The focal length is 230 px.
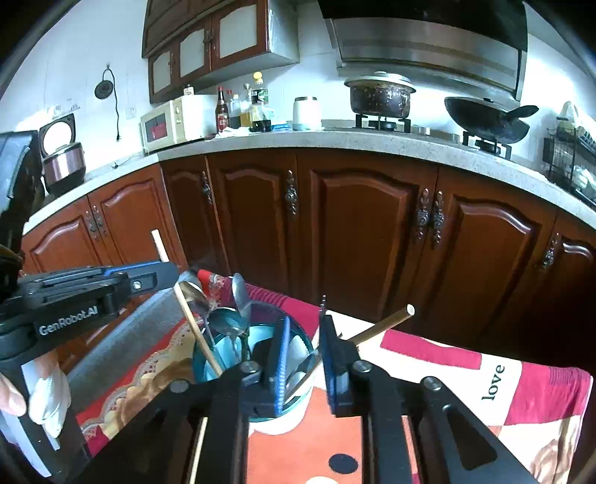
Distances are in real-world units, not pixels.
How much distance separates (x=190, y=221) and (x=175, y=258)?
0.297 meters

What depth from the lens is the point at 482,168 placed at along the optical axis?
37.8cm

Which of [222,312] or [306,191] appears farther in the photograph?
[306,191]

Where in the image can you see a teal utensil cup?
(257, 335)

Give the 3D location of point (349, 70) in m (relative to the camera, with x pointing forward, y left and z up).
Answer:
(0.785, -0.237, 0.925)

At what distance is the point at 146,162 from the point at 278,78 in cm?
83.4

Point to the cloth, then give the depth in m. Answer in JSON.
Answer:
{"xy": [447, 357], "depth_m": 0.252}

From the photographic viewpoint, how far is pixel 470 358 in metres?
0.239

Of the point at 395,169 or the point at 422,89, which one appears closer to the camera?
the point at 395,169

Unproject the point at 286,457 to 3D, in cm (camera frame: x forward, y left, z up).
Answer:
(20.9, 1.7, -23.7)

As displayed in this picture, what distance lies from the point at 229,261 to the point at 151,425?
1061 mm

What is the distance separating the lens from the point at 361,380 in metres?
0.073

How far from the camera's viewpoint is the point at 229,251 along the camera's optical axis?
1019mm

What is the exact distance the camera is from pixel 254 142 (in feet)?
2.107

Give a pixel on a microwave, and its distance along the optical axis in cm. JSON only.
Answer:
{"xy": [171, 121], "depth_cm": 96.2}

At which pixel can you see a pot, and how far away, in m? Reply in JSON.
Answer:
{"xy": [380, 93], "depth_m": 0.537}

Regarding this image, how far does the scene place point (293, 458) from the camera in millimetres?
207

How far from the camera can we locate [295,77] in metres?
0.928

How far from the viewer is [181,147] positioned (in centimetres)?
79.9

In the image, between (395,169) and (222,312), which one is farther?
(395,169)

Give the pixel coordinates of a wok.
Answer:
(484,119)

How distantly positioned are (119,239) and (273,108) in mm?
1082
